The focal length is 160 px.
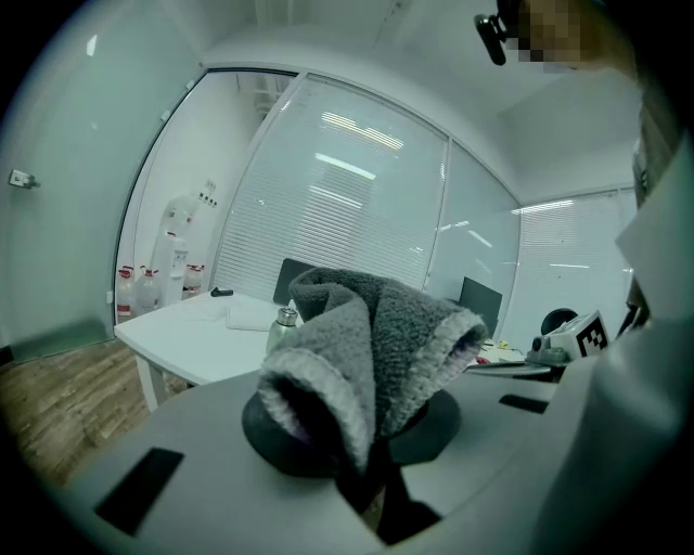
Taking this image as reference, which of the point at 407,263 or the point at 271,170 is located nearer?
the point at 271,170

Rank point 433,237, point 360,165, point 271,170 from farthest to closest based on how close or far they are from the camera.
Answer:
point 433,237, point 360,165, point 271,170

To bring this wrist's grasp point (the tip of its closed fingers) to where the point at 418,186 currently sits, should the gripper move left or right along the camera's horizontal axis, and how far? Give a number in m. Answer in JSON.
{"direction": "right", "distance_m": 0.474}

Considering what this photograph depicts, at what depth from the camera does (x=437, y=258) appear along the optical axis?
1.02 metres

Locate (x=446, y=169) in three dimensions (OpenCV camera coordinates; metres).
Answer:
(0.766, -0.814, 1.013)

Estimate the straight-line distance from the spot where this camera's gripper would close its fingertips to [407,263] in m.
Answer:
0.96

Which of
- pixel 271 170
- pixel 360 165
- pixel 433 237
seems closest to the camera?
pixel 271 170

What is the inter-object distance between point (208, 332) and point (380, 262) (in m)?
0.85

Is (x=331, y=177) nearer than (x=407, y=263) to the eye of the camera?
Yes

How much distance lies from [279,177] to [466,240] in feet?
4.46

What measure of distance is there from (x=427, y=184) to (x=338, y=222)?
70.8 cm

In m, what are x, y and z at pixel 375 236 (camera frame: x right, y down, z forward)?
(0.171, -0.225, 0.928)

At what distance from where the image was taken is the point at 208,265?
2.342 feet

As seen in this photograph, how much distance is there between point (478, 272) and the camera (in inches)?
45.07

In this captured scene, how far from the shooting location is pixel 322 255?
0.87 meters

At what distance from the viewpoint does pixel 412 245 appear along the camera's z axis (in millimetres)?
985

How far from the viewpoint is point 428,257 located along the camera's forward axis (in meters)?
1.02

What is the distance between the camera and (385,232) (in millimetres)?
940

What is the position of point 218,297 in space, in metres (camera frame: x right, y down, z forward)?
(-0.572, 0.099, 0.622)

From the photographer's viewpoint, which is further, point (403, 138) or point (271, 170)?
point (403, 138)

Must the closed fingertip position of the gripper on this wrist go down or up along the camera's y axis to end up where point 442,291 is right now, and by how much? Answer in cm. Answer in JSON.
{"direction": "down", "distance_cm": 5.8}

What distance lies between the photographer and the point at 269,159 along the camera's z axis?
75.9 centimetres

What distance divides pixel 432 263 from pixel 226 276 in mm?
1239

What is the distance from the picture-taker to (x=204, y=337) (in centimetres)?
34.7

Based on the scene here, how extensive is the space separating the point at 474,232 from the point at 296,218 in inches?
52.44

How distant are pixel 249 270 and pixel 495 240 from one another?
1936 millimetres

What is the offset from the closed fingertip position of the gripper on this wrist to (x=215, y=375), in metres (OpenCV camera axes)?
(-0.282, 0.157, 0.146)
